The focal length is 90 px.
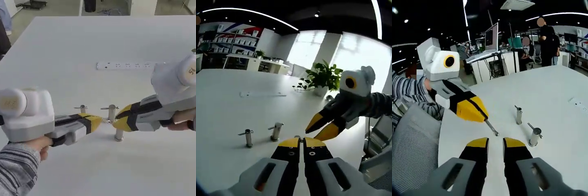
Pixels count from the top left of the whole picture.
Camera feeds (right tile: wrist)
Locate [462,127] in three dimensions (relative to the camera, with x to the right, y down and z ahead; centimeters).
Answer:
(-10.4, 11.1, 29.5)

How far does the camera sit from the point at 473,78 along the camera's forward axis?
308.4 cm

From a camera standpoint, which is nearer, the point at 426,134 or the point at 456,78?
the point at 456,78

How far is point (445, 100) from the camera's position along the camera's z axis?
5.10 inches

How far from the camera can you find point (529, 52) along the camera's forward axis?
6.822ft

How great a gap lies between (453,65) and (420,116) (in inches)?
10.55

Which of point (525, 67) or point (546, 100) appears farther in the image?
point (525, 67)

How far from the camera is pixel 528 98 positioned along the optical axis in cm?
35.6

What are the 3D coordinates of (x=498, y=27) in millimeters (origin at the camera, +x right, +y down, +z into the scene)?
(56, -522, 479)

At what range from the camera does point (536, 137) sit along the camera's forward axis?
15.7cm

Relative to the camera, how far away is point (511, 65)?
2.029 m

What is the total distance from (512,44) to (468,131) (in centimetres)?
183.8

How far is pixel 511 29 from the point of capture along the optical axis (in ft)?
4.339

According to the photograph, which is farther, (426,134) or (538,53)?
(538,53)

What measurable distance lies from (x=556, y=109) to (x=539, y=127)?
12.1 cm

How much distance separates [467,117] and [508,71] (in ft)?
7.126

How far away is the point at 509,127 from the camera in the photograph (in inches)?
10.16
